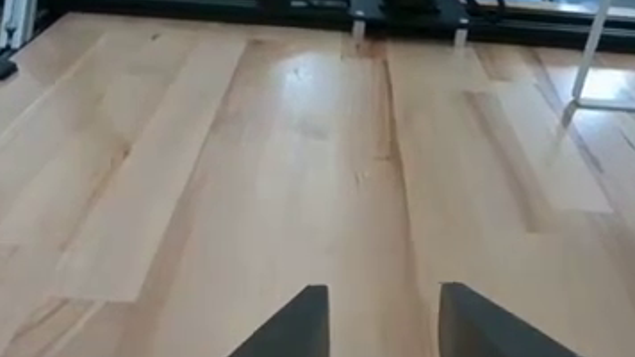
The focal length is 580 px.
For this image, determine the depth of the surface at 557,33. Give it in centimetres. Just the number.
61.2
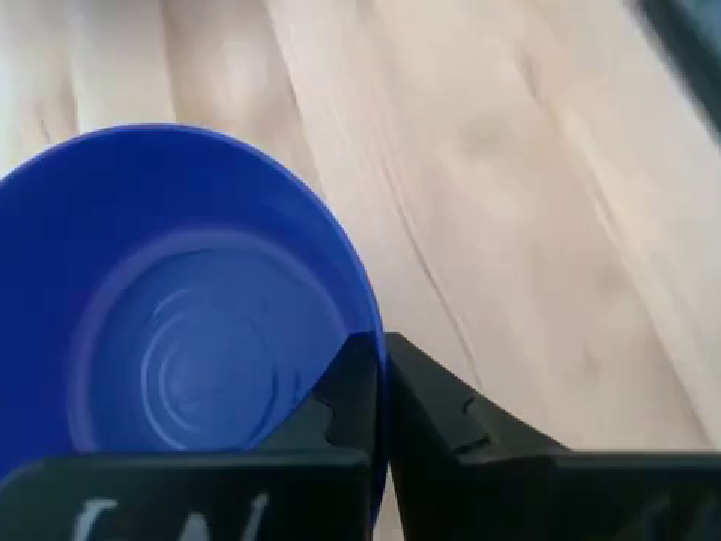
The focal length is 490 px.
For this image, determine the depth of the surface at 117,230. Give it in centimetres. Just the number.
12.7
